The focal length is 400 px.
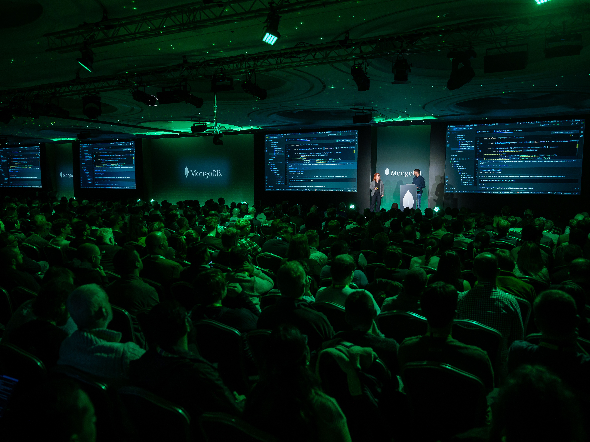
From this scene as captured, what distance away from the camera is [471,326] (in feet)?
8.34

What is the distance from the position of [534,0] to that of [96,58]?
6.75 m

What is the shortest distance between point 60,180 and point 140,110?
11847 millimetres

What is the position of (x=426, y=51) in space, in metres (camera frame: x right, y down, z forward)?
(2.27, -2.93, 6.91)

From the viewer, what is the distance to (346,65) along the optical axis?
274 inches

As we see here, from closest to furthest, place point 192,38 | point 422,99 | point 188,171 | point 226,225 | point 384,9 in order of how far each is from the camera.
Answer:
point 384,9 → point 192,38 → point 226,225 → point 422,99 → point 188,171

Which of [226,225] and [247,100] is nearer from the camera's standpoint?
[226,225]

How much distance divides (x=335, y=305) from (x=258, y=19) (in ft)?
13.4

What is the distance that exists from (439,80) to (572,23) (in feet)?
9.46

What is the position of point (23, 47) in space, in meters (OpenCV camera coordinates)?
(-4.38, -2.81, 6.32)

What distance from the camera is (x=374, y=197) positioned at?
43.2 ft

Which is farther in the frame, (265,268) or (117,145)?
(117,145)

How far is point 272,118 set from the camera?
13.0 m

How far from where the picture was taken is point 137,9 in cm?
517

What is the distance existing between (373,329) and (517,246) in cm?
415

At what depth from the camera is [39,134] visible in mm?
17156

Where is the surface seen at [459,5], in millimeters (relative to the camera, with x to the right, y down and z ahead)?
(2042, -2670, 4978)

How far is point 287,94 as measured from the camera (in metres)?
9.62

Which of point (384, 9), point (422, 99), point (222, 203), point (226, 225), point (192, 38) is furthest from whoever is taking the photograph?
point (222, 203)

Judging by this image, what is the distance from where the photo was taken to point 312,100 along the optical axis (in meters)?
10.2

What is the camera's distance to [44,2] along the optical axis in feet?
15.7

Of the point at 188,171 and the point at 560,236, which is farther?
the point at 188,171

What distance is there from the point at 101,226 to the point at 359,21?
570 centimetres
